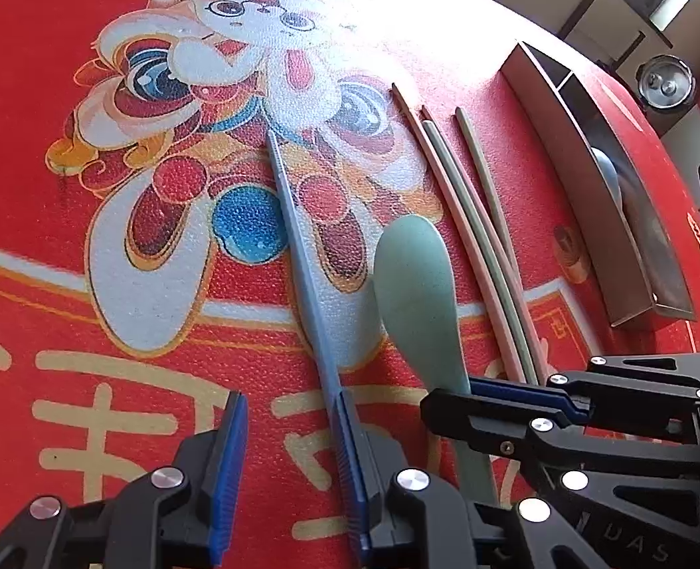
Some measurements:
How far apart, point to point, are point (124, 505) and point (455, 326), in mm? approximately 116mm
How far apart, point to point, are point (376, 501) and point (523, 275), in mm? approximately 178mm
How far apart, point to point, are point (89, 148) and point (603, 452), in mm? approximately 228mm
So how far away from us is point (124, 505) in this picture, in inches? approximately 2.5in
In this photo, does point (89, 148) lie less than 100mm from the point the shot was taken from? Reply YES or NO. NO
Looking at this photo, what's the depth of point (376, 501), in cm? approximately 7.6cm
